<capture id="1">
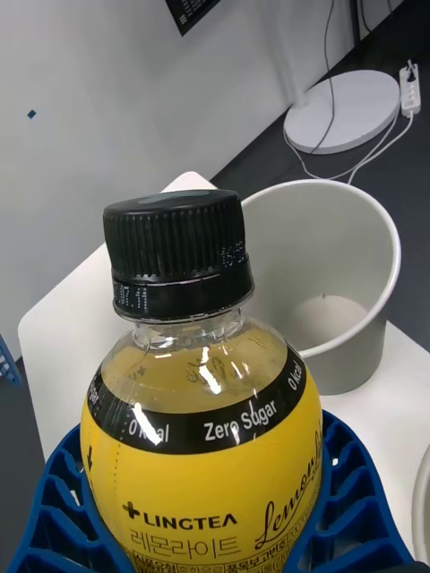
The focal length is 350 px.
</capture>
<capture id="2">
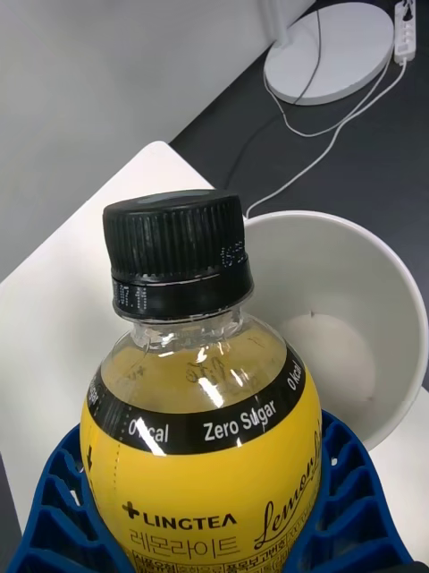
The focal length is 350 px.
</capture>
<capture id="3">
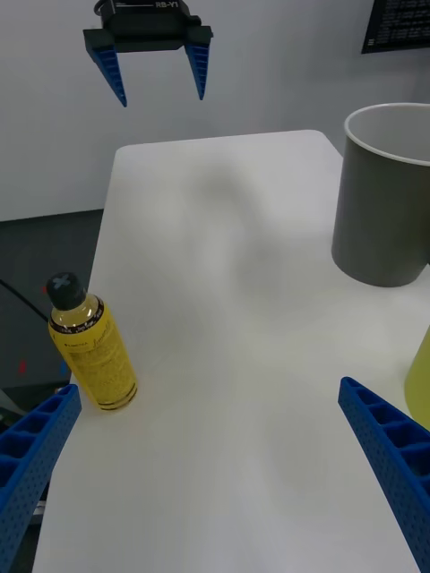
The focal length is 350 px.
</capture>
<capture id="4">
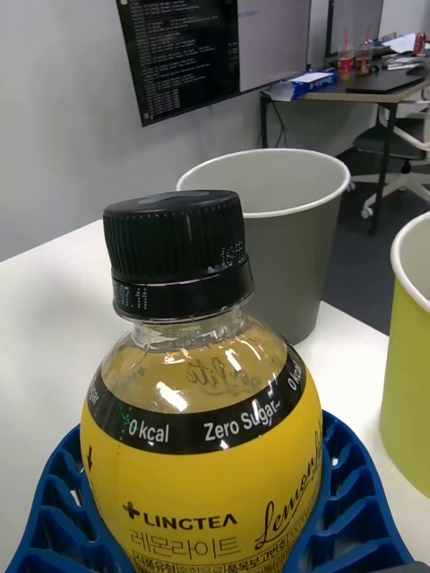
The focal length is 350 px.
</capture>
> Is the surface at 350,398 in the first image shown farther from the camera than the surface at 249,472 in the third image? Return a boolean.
true
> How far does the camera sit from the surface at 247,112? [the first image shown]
187.3 cm
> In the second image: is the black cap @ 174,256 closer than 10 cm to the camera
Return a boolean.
true
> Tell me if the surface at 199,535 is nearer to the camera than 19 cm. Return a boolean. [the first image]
true
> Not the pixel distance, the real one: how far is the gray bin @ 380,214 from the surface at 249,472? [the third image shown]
37.6 cm
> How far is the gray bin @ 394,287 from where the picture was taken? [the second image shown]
27.2 cm
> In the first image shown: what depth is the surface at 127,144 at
161.7 cm
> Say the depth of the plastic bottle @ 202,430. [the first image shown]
8.2 cm
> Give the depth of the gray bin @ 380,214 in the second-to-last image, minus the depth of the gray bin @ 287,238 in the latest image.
11.6 cm
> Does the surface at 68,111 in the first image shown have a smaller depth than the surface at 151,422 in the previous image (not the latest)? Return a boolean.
false
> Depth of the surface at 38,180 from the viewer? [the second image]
151.7 cm
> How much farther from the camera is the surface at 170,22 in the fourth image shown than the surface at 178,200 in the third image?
52.2 cm
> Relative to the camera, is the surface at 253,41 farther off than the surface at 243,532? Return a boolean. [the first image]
true
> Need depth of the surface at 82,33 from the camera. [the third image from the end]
126.0 cm
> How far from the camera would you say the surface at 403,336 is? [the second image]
26.9 cm
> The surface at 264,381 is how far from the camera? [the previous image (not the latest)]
47.4 cm
